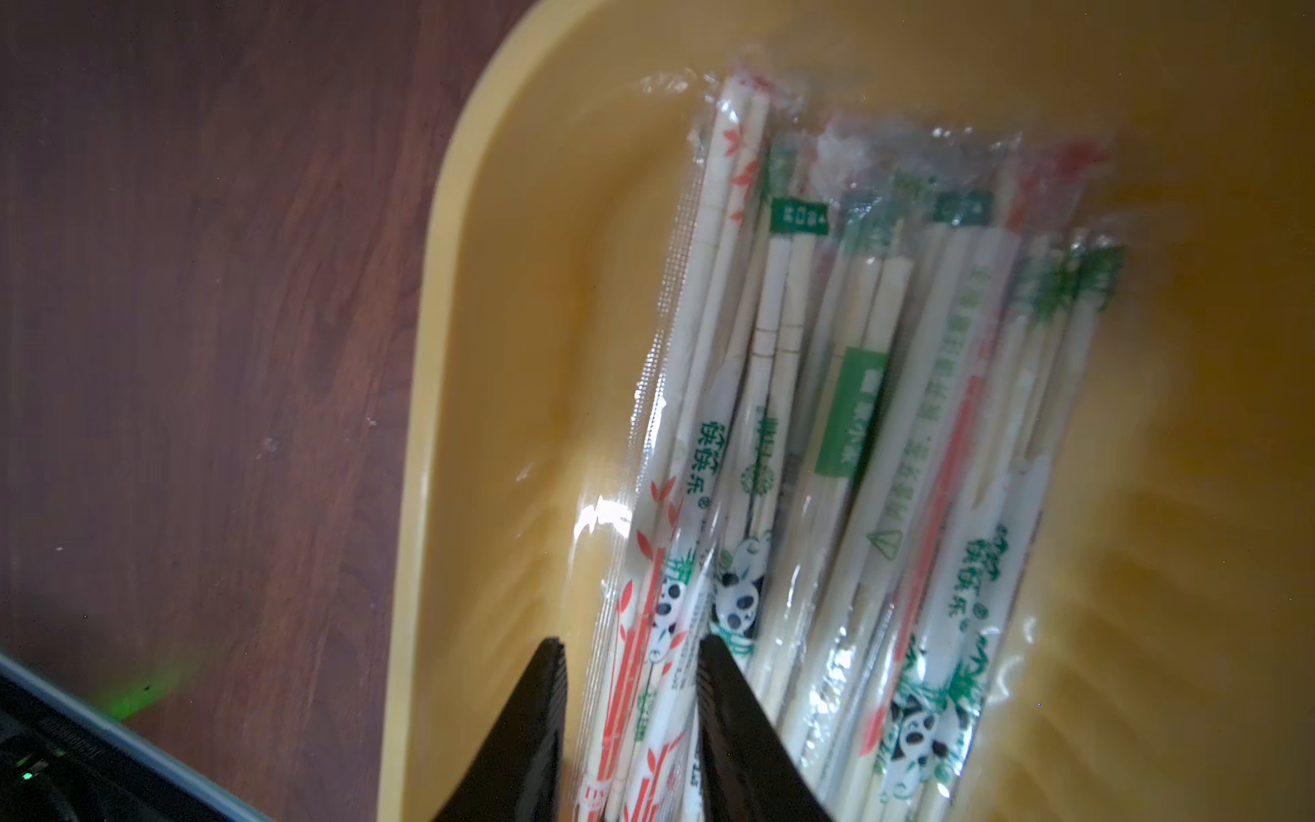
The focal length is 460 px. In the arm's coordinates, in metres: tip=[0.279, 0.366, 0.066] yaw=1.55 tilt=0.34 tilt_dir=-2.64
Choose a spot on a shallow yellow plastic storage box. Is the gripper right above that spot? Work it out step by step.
Shallow yellow plastic storage box: at (1153, 720)
Spot straight below the gripper: (662, 588)
Gap right in the picture: about 0.103 m
Gap up in the picture: about -0.009 m
Picture right, in the arm's axes = (cos(yaw), sin(yaw)) = (cos(1.55), sin(1.55)) = (0.021, 1.000)
Picture up, in the arm's axes = (-sin(yaw), cos(yaw)) = (-1.000, 0.021)
Move = gap right * picture right + gap up * picture up = 0.103 * (0.021, 1.000) + (-0.009) * (-1.000, 0.021) = (0.011, 0.103) m
Goal = tip + move = (0.279, 0.366) + (0.011, 0.103) = (0.290, 0.469) m
Distance to move = sqrt(0.011^2 + 0.103^2) = 0.104 m
Lined up (within 0.02 m)? 0.104 >= 0.02, so no
